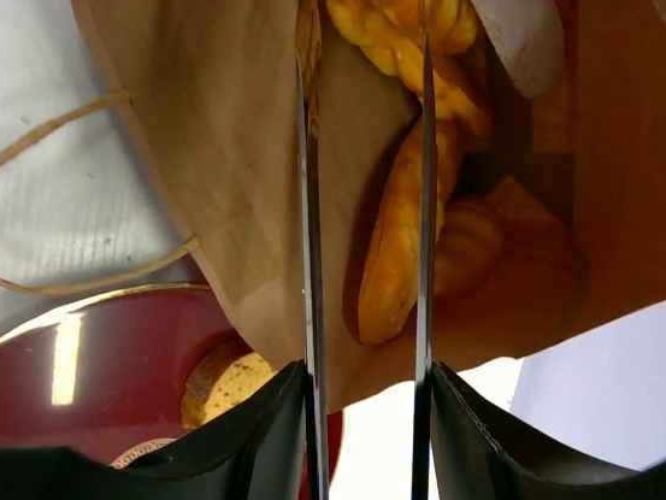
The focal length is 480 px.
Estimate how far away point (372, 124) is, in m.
0.33
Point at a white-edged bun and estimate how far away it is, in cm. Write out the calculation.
Position in the image: (517, 31)
Opposite edges: (494, 47), (559, 15)
Span in pixels = √((559 − 494)² + (47 − 15)²) = 72 px
True span ≈ 4.0 cm
Distance = focal length × true span / span in pixels = 480 × 4.0 / 72 = 26.7 cm
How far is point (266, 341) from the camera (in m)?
0.29
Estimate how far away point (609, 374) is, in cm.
59.3
